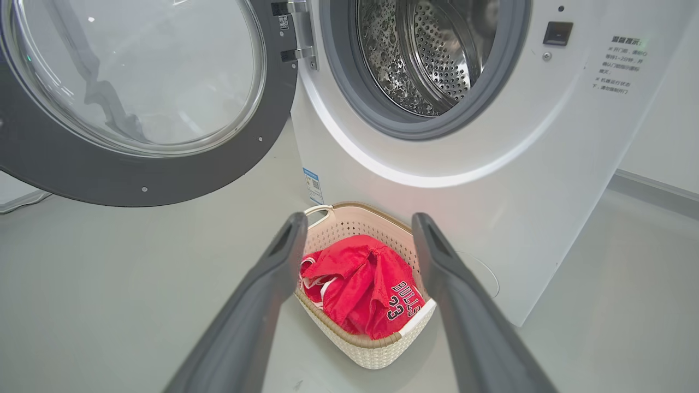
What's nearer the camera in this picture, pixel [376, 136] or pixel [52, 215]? Pixel [376, 136], I think.
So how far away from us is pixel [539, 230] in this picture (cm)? It's roughly 36.5 centimeters from the lens.
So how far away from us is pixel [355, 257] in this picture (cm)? Estimated at 50.2 centimeters.
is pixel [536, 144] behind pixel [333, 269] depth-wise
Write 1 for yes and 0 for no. 0
